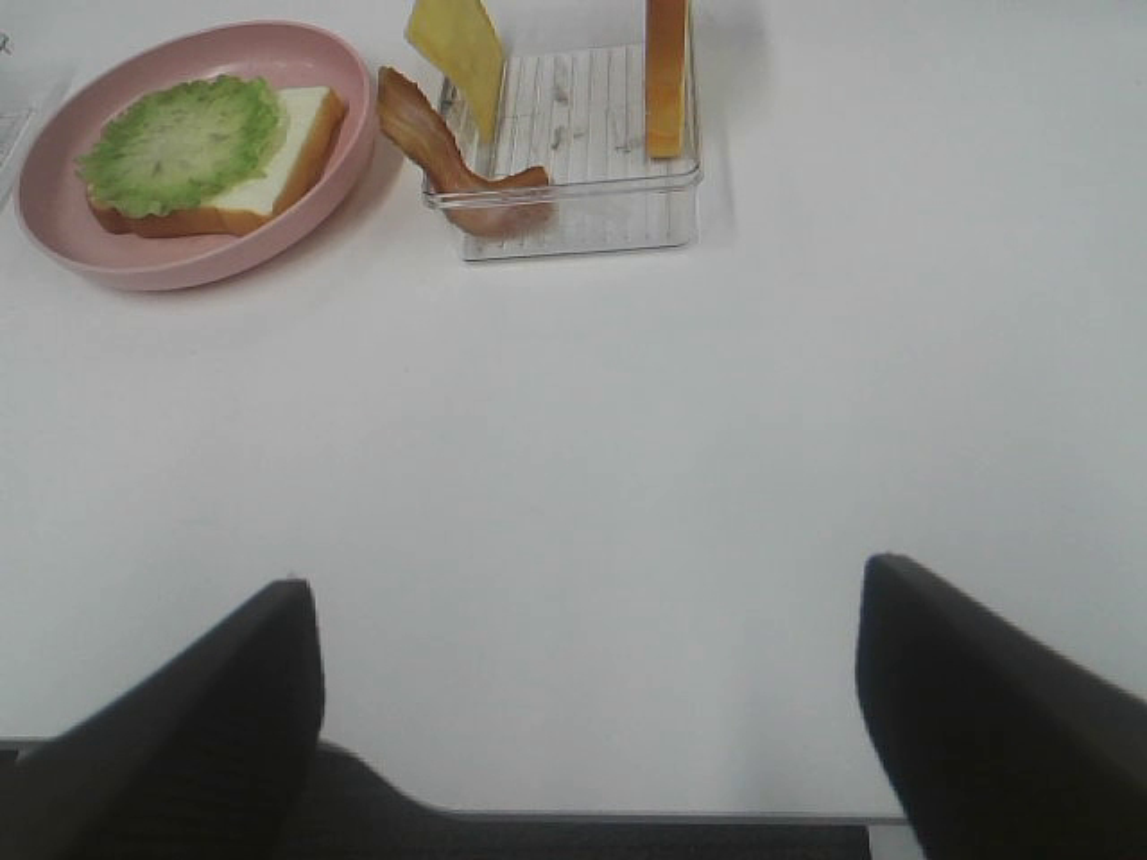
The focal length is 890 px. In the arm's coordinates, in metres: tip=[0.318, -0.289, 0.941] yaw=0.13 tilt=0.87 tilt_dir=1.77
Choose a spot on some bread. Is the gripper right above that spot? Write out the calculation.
Bread: at (248, 205)
Spot straight below the gripper: (610, 788)
Offset right in the picture ~ -0.182 m
Offset up in the picture ~ 0.285 m
Picture right, in the arm's axes = (cos(yaw), sin(yaw)) = (cos(0.13), sin(0.13)) = (0.992, 0.130)
Picture up, in the arm's axes = (-sin(yaw), cos(yaw)) = (-0.130, 0.992)
Move = offset right * picture right + offset up * picture up = -0.182 * (0.992, 0.130) + 0.285 * (-0.130, 0.992) = (-0.218, 0.259) m
New position = tip + move = (0.318, -0.289) + (-0.218, 0.259) = (0.100, -0.030) m
Length of the move = sqrt((-0.218)**2 + 0.259**2) = 0.339 m
Lined up (within 0.02 m)? 0.339 >= 0.02, so no
